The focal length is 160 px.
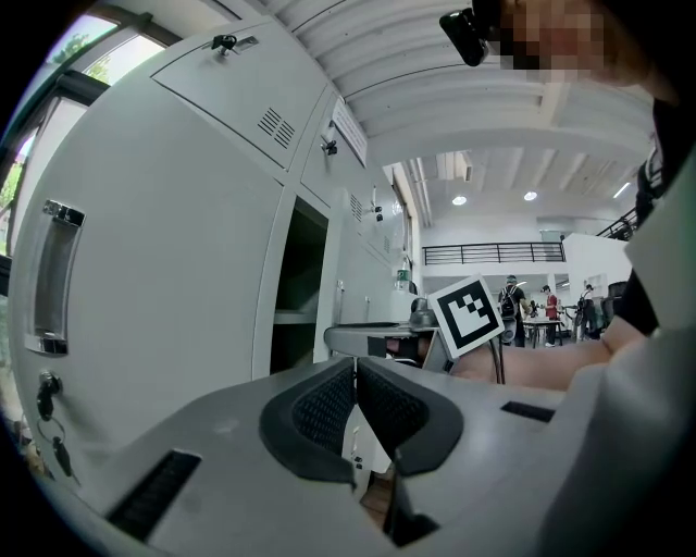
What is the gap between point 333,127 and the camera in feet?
1.154

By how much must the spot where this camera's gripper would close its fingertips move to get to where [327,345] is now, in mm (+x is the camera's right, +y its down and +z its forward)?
(-35, 26, 75)

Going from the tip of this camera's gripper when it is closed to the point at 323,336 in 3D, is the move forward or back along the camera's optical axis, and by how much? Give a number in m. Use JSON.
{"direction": "forward", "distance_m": 0.084}

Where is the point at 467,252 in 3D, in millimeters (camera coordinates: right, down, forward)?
(4456, -965, 5495)

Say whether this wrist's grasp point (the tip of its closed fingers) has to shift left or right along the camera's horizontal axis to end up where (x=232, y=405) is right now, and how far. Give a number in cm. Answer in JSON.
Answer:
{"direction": "left", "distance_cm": 5.3}

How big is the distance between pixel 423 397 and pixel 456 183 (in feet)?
20.903

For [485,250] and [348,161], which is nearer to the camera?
[348,161]

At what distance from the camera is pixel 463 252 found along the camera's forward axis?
5566mm

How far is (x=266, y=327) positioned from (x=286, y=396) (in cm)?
18.1

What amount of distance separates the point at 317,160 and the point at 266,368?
15.68 inches

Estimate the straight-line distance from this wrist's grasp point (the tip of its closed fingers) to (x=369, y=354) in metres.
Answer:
0.058

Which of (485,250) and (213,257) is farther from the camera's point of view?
(485,250)

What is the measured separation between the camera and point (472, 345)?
12.5cm

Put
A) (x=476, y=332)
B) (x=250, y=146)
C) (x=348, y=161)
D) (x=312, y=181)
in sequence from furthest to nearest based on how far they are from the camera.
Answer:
(x=348, y=161) → (x=312, y=181) → (x=250, y=146) → (x=476, y=332)

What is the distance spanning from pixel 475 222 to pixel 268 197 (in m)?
7.384

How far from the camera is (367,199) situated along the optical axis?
20.84 inches

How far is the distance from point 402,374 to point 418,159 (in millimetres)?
5280

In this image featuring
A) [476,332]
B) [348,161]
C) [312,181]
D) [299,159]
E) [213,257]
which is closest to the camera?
[476,332]

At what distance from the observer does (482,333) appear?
0.411 ft

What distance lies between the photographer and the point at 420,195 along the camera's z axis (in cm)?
509.5

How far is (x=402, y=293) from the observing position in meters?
0.785

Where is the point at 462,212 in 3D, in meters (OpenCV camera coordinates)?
(4.367, -2.554, 5.438)

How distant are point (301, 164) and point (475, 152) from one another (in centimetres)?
552.9

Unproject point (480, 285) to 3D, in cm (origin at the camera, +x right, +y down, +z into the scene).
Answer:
(12.7, 0.7, 13.7)

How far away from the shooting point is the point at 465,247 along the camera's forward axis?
18.112 feet

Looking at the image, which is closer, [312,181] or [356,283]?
[312,181]

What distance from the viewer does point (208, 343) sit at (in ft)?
0.455
